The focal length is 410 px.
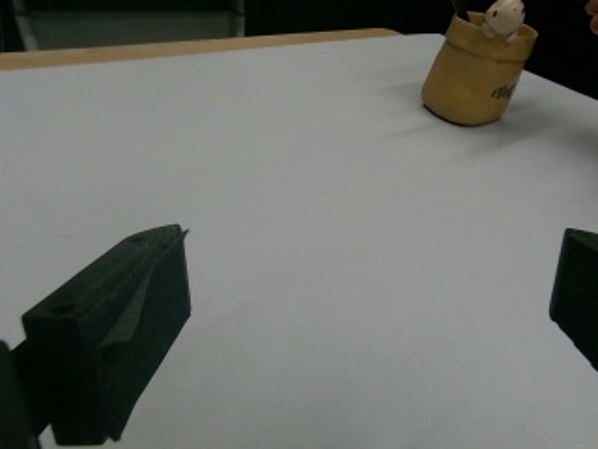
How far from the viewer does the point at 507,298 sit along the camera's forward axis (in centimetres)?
20.1

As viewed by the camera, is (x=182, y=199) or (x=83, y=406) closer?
(x=83, y=406)

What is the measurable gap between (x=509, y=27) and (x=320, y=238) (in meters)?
0.223

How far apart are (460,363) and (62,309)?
157 mm

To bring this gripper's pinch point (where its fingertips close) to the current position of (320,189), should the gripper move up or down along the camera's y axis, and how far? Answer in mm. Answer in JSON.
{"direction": "up", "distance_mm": 29}

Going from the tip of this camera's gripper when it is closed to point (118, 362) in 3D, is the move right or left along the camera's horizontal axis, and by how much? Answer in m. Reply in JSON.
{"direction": "left", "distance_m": 0.047}

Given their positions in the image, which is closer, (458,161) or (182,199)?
(182,199)

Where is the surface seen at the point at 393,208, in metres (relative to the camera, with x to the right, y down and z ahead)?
(0.059, -0.010, 0.248)

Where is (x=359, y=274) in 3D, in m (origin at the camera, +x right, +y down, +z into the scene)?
(0.031, 0.025, 0.203)

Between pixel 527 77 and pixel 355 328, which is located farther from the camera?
pixel 527 77

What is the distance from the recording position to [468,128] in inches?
13.86

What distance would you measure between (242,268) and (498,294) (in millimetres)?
131

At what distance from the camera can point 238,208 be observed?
23.2cm

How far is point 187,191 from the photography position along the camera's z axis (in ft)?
0.786

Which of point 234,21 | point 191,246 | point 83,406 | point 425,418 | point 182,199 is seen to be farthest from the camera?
point 234,21

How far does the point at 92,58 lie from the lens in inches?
16.32

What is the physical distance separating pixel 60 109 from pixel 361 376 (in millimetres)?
272

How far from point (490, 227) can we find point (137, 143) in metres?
0.233

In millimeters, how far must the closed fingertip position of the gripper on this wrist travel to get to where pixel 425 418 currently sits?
81

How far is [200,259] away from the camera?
0.200 metres

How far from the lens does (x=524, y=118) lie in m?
0.383

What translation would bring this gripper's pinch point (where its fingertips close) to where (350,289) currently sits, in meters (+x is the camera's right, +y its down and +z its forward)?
(0.007, 0.024, 0.083)

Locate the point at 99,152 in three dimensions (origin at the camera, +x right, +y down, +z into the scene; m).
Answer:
(-0.123, -0.045, 0.260)

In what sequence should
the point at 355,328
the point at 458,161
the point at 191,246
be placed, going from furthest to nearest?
the point at 458,161 > the point at 191,246 > the point at 355,328

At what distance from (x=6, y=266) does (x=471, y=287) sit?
0.217 m

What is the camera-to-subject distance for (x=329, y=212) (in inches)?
9.39

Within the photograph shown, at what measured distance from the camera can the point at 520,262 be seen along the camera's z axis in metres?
0.222
